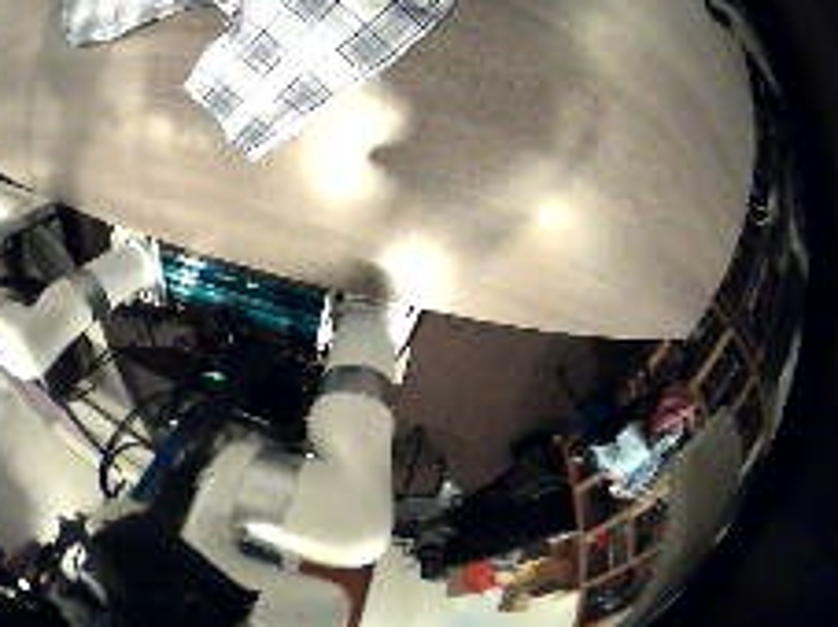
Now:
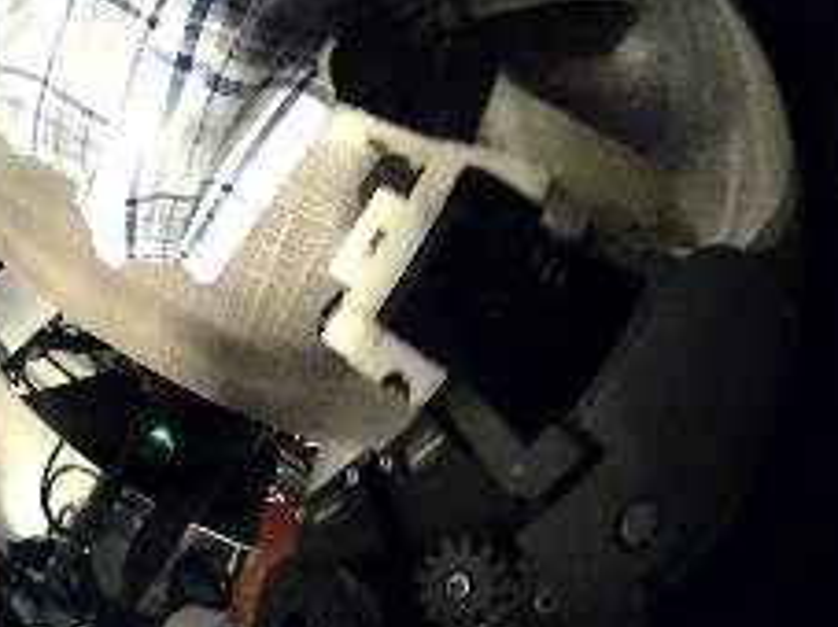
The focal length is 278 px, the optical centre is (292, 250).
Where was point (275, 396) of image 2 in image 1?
[297, 245]
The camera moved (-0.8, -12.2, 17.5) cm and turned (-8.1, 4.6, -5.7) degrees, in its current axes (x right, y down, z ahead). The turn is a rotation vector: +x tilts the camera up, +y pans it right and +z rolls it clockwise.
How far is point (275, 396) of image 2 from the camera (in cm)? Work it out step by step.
Match in image 1: (297, 245)
Lens distortion: too large to triangulate
Depth by eye ≈ 12.9 cm
